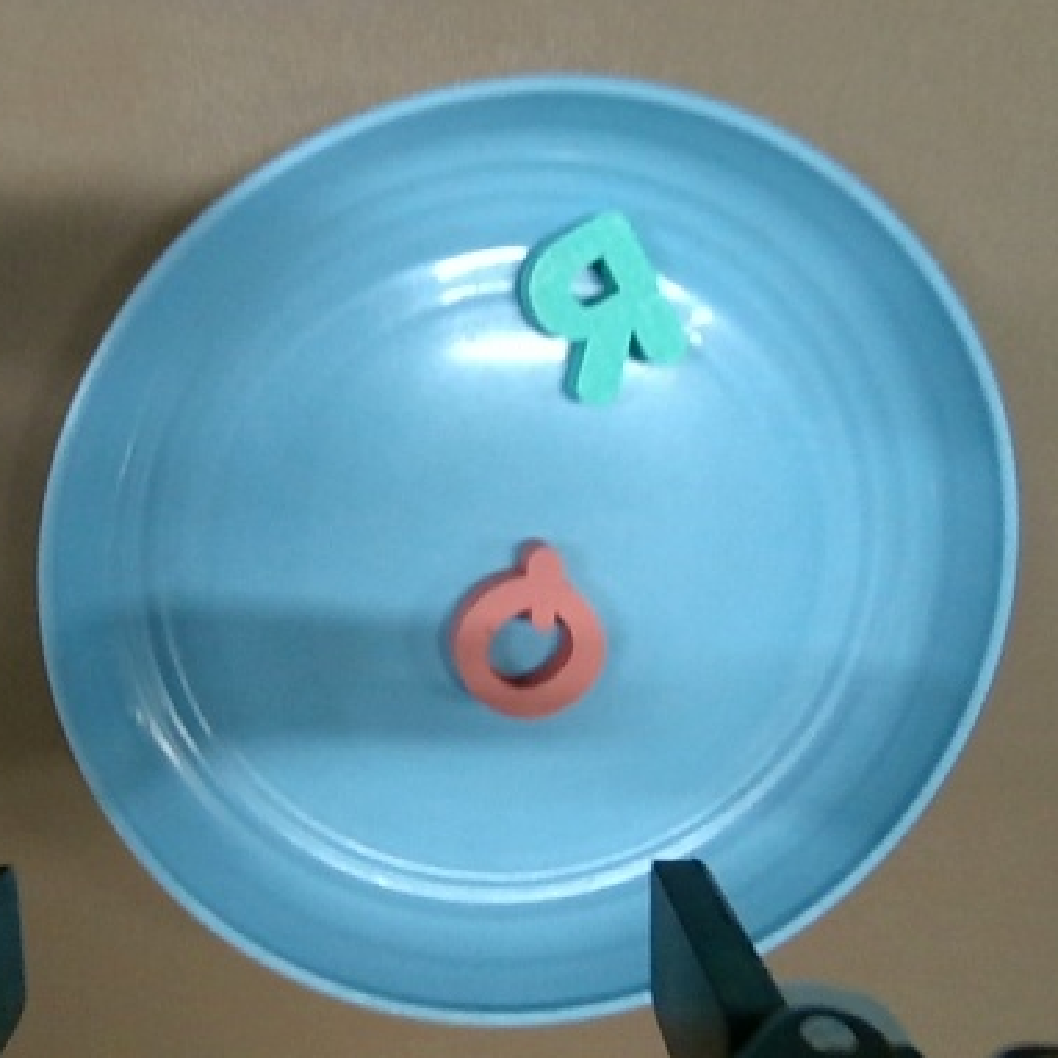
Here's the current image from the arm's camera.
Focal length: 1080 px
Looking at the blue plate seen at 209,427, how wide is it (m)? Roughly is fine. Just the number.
0.19

